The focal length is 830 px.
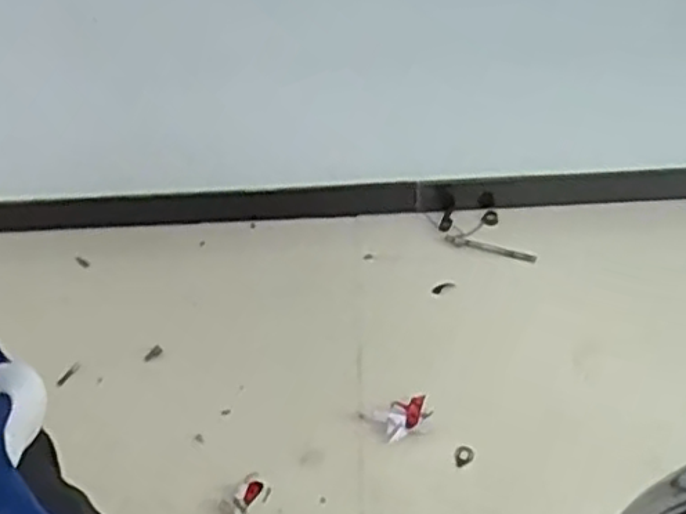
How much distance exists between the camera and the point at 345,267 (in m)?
1.03

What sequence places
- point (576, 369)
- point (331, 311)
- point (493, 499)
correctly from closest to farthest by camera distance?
point (493, 499) < point (576, 369) < point (331, 311)

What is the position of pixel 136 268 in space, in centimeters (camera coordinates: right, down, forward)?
(-26.4, 1.5, 106.3)

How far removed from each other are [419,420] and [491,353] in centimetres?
17.7

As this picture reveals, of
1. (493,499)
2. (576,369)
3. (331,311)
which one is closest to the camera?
(493,499)

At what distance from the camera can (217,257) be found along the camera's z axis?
1.06 metres

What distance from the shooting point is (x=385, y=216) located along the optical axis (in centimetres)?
102.4

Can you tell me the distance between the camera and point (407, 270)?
995 mm

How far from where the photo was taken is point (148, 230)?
109.2 centimetres

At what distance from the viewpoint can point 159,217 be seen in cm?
105.1

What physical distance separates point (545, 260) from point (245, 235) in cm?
38.0

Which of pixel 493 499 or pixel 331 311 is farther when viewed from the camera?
pixel 331 311

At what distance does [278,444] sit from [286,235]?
30.7 centimetres

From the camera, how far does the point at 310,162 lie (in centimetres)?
92.4

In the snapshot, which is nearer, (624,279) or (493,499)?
(493,499)

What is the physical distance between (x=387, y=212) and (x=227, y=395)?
30.5cm

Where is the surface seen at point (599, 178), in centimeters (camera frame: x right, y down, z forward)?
(30.8, -9.4, 99.0)

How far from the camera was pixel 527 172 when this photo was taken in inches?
38.36

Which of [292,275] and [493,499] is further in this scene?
[292,275]

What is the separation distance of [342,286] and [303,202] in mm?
116

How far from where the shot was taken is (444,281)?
3.253 feet

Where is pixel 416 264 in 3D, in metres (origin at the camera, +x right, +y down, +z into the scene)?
(0.089, 0.009, 0.996)

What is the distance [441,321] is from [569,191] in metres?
0.22
